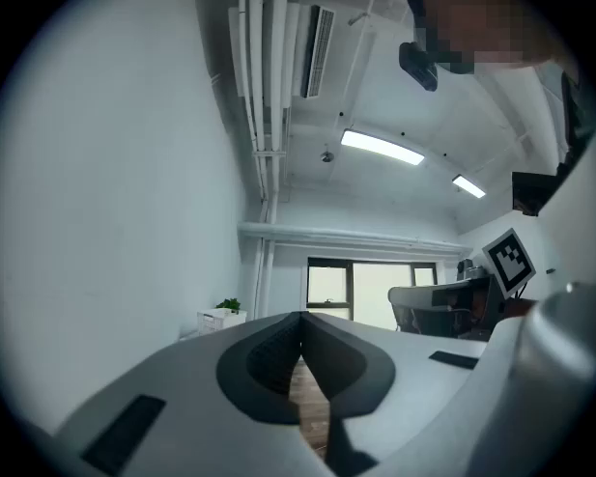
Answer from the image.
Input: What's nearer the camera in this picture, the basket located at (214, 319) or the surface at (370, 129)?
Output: basket located at (214, 319)
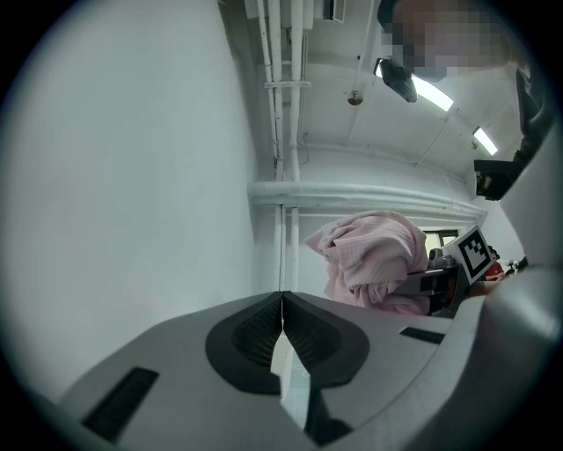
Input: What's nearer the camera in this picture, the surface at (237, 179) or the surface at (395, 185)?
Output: surface at (237, 179)
